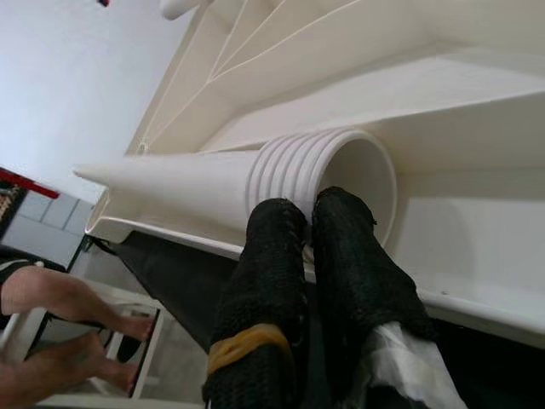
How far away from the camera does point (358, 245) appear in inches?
2.69

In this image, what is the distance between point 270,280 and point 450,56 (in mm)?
122

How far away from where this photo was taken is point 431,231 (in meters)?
0.109

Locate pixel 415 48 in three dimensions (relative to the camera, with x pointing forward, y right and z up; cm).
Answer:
(15.0, 6.2, 6.7)

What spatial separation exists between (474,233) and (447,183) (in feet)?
0.059

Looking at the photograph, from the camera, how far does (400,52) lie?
155mm

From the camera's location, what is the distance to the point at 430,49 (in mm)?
143

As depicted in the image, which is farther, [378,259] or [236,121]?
[236,121]

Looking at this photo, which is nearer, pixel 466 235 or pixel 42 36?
pixel 466 235

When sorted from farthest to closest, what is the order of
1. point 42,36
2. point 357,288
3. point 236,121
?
point 42,36
point 236,121
point 357,288

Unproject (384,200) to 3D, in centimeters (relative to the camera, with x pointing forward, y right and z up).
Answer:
(11.8, 3.8, 0.0)

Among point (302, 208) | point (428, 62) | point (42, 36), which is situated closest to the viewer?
point (302, 208)

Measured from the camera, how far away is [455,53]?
133mm

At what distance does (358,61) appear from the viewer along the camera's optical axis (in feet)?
0.563

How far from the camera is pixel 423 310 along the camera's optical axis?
0.060m

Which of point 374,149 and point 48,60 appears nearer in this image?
point 374,149

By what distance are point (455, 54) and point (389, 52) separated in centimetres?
3.2

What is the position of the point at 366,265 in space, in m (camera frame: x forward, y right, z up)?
(0.064, 0.017, -0.012)

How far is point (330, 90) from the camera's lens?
182mm

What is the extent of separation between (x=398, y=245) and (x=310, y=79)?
12.2 cm

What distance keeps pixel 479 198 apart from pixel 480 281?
0.98 inches

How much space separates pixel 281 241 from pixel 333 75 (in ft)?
0.461

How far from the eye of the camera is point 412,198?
0.381 ft
